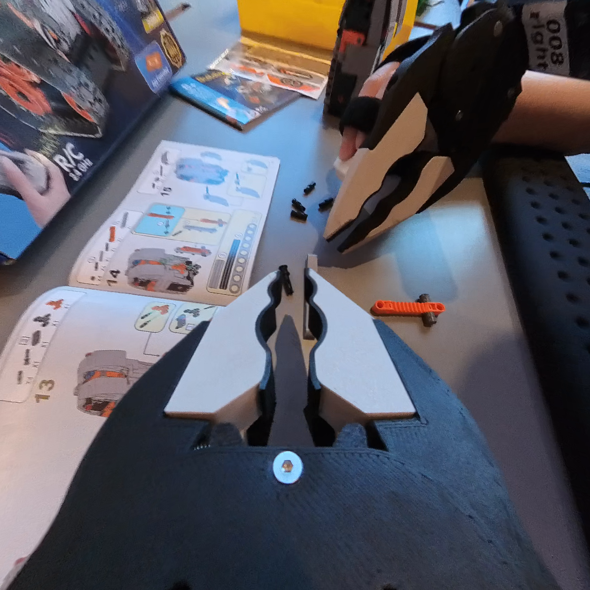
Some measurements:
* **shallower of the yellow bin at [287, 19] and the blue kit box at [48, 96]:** The blue kit box.
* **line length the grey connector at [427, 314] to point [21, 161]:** 299 millimeters.
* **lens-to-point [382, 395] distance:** 68 millimeters.
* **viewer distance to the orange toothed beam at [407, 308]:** 189 millimeters.
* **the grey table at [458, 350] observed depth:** 184 millimeters.
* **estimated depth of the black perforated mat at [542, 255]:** 212 millimeters.
